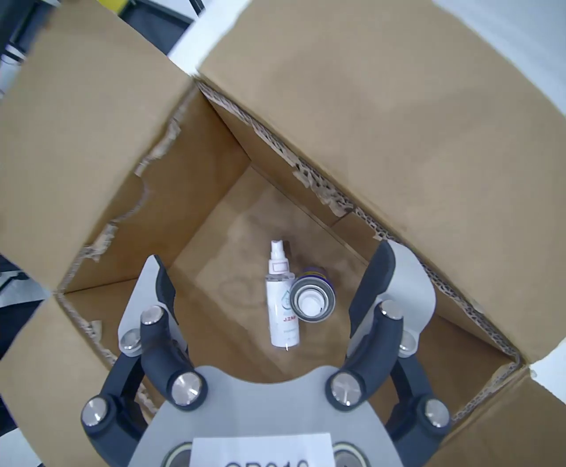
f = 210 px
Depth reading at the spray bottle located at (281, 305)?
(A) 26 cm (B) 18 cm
(A)
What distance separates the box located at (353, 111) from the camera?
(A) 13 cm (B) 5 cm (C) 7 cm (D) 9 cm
(A)
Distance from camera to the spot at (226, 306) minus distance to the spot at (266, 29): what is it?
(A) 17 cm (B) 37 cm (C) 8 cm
(A)
